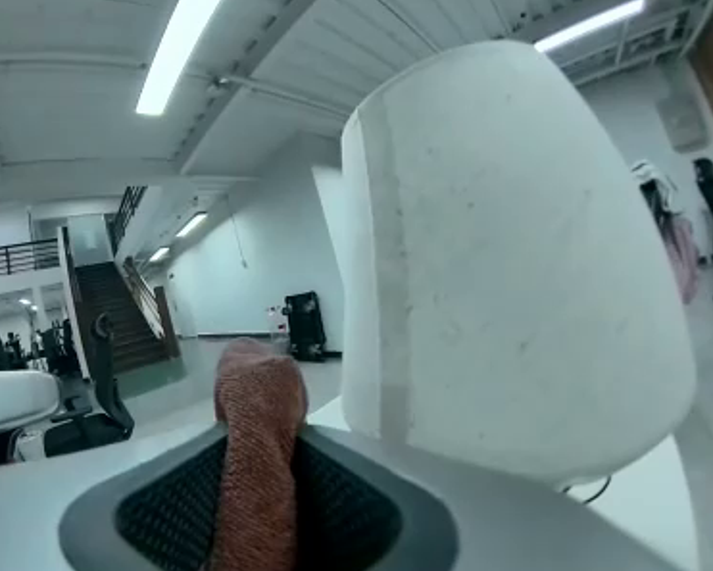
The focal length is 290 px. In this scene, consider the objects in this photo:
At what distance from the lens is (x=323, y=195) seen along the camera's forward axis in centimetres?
333.9

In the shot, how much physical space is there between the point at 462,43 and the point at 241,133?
245.8 cm

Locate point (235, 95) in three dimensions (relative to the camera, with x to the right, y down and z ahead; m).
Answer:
(-0.892, -1.579, 1.971)

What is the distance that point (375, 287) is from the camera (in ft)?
0.455

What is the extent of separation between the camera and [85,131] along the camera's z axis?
163.4 centimetres

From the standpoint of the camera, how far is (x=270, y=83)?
2220 millimetres

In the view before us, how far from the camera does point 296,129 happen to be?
3.179m

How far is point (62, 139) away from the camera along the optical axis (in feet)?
5.056

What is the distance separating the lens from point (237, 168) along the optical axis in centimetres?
351.9

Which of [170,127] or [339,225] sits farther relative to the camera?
[339,225]

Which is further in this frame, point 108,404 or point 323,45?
point 323,45

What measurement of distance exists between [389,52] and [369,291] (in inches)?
121.27

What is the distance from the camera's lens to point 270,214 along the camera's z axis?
12.365ft

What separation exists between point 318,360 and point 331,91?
10.021ft

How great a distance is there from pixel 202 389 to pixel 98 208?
166.07 inches

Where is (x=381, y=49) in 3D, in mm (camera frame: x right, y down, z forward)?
(354, -2086, 2261)

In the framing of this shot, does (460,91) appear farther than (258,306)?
No
